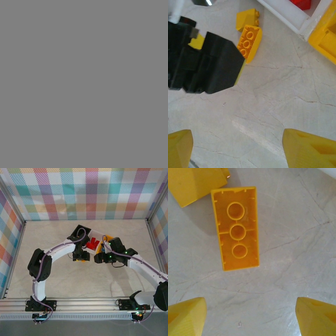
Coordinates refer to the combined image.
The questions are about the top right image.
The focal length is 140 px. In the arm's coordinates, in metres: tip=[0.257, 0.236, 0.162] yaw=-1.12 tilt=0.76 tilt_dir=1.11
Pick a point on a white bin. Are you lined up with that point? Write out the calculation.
White bin: pixel (288, 19)
Where the gripper would land, going straight down: (283, 115)
Gap right in the picture ≈ 0.021 m
Gap up in the picture ≈ 0.138 m
Picture right, in the arm's axes = (cos(yaw), sin(yaw)) = (cos(-1.12), sin(-1.12)) = (0.436, -0.900)
Picture up, in the arm's axes = (-sin(yaw), cos(yaw)) = (0.900, 0.436)
Move = gap right * picture right + gap up * picture up = 0.021 * (0.436, -0.900) + 0.138 * (0.900, 0.436) = (0.133, 0.041) m
Target = tip + move = (0.257, 0.236) + (0.133, 0.041) = (0.390, 0.277) m
Distance to move = sqrt(0.133^2 + 0.041^2) = 0.139 m
Lined up (within 0.02 m)? 0.139 >= 0.02, so no
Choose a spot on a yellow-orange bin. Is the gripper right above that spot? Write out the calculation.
Yellow-orange bin: pixel (331, 38)
Where the gripper would land, going straight down: (283, 115)
Gap right in the picture ≈ 0.068 m
Gap up in the picture ≈ 0.094 m
Picture right, in the arm's axes = (cos(yaw), sin(yaw)) = (cos(-1.12), sin(-1.12)) = (0.436, -0.900)
Picture up, in the arm's axes = (-sin(yaw), cos(yaw)) = (0.900, 0.436)
Move = gap right * picture right + gap up * picture up = 0.068 * (0.436, -0.900) + 0.094 * (0.900, 0.436) = (0.114, -0.020) m
Target = tip + move = (0.257, 0.236) + (0.114, -0.020) = (0.371, 0.216) m
Distance to move = sqrt(0.114^2 + (-0.020)^2) = 0.116 m
Lined up (within 0.02 m)? 0.116 >= 0.02, so no
